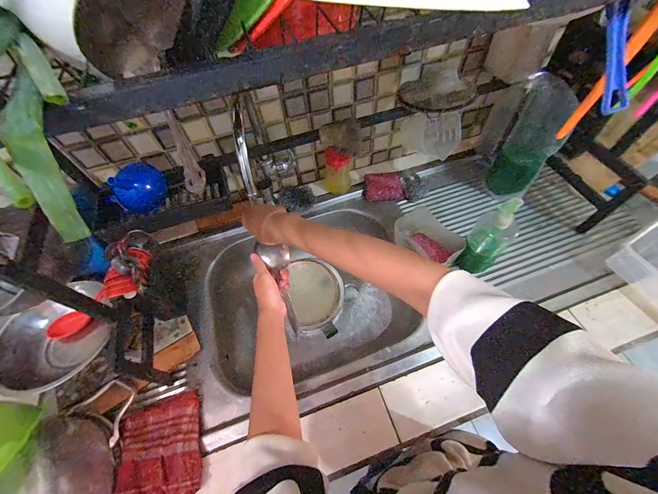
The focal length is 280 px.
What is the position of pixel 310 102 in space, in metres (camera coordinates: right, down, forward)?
(-0.039, -0.298, 0.578)

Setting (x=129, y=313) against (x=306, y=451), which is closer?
(x=306, y=451)

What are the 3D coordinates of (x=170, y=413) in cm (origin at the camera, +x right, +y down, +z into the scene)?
(-28.2, 29.5, 49.6)

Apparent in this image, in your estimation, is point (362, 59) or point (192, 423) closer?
point (192, 423)

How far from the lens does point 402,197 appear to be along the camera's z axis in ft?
2.385

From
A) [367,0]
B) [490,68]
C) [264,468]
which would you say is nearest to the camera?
[367,0]

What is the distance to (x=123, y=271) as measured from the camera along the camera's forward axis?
1.361ft

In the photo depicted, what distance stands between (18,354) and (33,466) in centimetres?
17.4

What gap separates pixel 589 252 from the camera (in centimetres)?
62.2

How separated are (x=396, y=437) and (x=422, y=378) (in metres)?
0.105

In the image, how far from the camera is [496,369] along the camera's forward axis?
256mm

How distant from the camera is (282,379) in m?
0.395

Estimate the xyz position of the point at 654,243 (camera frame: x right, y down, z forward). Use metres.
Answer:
(0.730, -0.009, 0.627)

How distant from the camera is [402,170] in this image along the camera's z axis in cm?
76.3

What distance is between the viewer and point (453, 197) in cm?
75.4

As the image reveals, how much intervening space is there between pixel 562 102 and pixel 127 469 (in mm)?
969

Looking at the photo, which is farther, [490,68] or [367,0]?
[490,68]

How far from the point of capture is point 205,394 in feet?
1.714

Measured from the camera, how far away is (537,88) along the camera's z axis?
0.533m

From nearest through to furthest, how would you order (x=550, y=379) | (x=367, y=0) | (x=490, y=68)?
(x=367, y=0) → (x=550, y=379) → (x=490, y=68)

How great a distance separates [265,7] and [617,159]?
0.711 metres

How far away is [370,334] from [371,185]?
1.232ft

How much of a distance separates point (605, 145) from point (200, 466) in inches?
37.41
